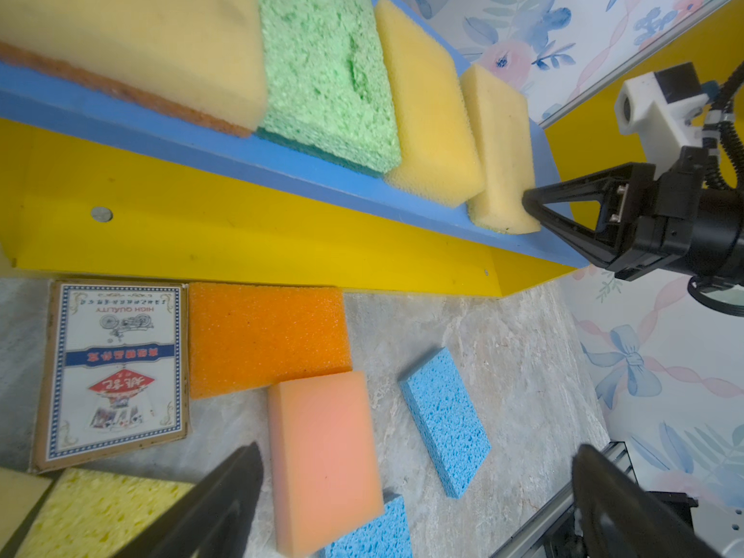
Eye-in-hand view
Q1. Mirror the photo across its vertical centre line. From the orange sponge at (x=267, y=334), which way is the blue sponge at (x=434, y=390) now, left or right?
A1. left

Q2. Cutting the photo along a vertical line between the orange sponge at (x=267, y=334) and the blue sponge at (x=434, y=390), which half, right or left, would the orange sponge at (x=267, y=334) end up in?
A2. left

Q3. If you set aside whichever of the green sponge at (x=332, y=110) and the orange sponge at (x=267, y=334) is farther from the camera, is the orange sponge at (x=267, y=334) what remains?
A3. no

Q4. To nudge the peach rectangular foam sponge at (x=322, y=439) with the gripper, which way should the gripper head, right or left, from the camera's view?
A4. left

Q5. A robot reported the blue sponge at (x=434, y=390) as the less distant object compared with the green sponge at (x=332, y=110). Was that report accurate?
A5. no

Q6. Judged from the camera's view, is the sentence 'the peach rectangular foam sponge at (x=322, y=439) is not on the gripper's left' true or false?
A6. false

